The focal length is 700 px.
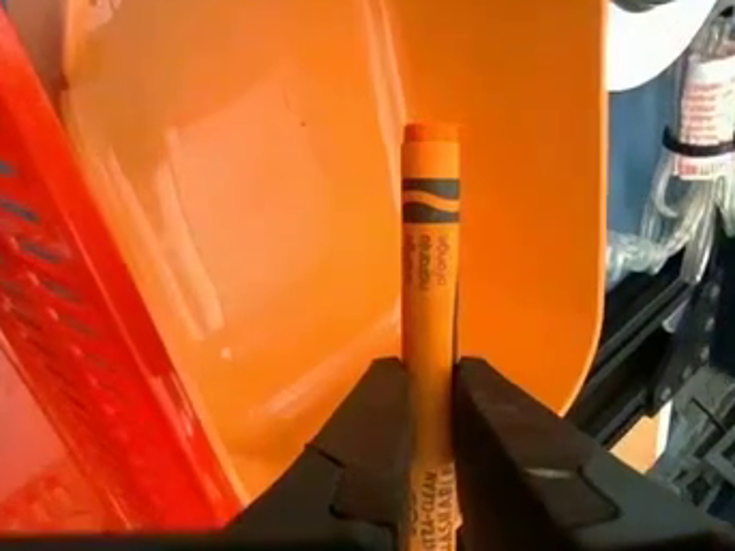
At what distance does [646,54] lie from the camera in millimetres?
211

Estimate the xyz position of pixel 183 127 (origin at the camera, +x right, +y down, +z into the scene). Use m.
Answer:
(-0.040, -0.032, 0.152)

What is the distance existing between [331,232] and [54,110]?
112 mm

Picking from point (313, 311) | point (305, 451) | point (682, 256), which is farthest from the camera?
point (682, 256)

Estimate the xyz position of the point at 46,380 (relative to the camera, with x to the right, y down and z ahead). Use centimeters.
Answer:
(-6.5, 2.1, 14.0)

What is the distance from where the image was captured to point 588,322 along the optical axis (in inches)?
7.36

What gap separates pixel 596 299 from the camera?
18.1 cm

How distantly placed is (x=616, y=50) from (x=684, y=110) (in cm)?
7.6

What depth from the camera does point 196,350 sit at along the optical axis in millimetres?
171

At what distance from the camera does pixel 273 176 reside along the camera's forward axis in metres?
0.171

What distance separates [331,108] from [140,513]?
108mm

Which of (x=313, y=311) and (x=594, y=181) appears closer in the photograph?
(x=594, y=181)

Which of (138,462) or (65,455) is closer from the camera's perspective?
(138,462)

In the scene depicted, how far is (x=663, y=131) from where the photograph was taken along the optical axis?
280 millimetres

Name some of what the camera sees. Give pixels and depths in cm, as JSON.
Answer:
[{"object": "orange tray", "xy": [322, 159], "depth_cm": 17.9}, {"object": "orange crayon", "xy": [427, 333], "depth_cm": 9.8}]

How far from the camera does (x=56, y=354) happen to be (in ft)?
0.415

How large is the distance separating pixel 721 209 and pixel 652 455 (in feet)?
0.623

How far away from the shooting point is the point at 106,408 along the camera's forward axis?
12.4 centimetres
